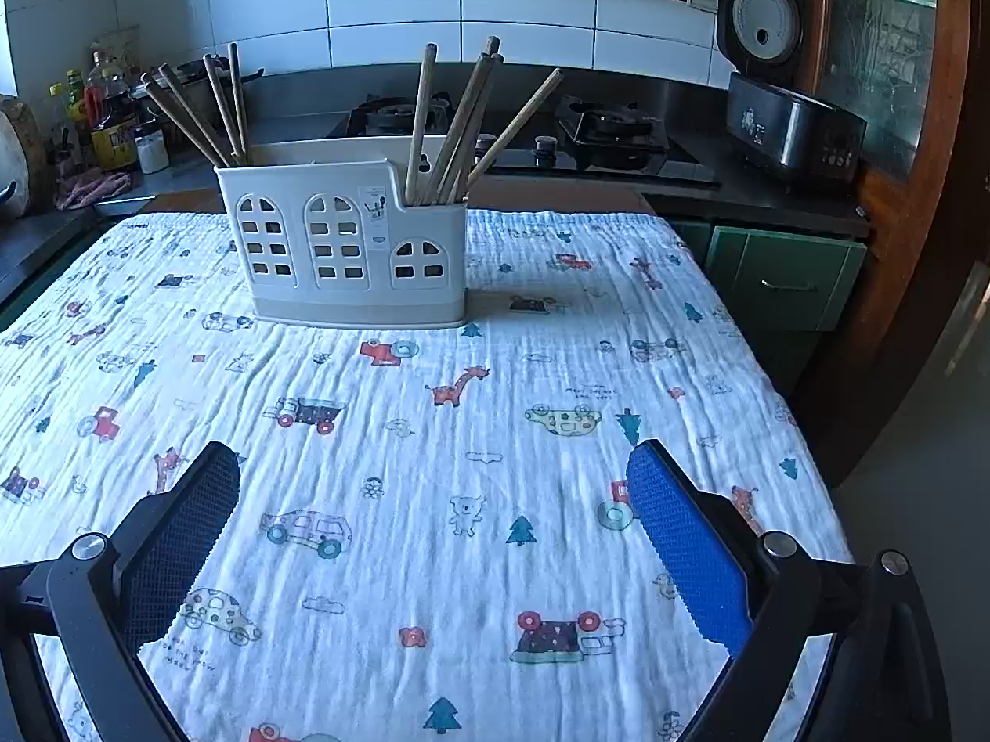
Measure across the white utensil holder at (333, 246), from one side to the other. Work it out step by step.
Actual size ≈ 15.8 cm
Edges: (339, 139), (344, 327)
Apparent size = √((344 − 339)² + (327 − 139)²) = 188 px
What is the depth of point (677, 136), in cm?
98.5
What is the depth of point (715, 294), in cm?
43.0
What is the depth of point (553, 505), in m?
0.26
